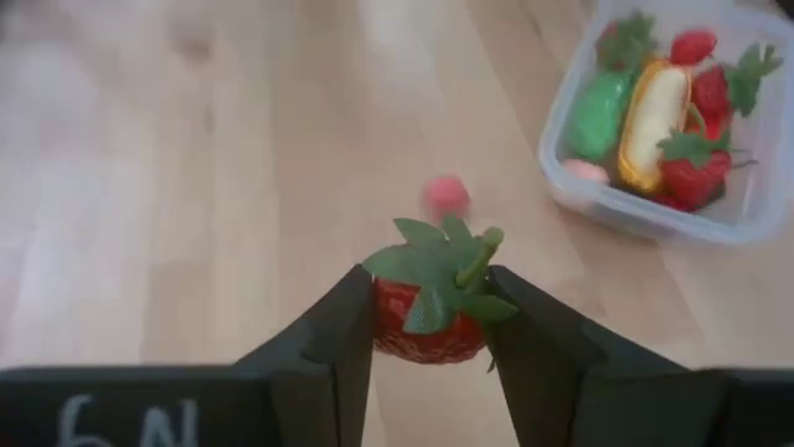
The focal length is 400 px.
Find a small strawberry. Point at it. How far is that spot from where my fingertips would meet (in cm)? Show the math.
Where the fingertips would meet: pixel (434, 291), depth ~ 10.9 cm
Small strawberry: pixel (726, 86), depth ~ 24.6 cm
Ahead = object depth - fingertip depth = 24.6 - 10.9 = 13.7 cm
Right of the fingertips ~ 19.4 cm
Down from the fingertips ~ -10.3 cm
Straight-line distance = sqrt(ahead**2 + right**2 + down**2) = sqrt(13.7**2 + 19.4**2 + (-10.3)**2) = 25.9 cm
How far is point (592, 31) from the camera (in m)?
0.27
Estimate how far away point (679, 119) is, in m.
0.26
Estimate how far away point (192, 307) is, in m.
0.27
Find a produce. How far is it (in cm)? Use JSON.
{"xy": [660, 98], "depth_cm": 25.9}
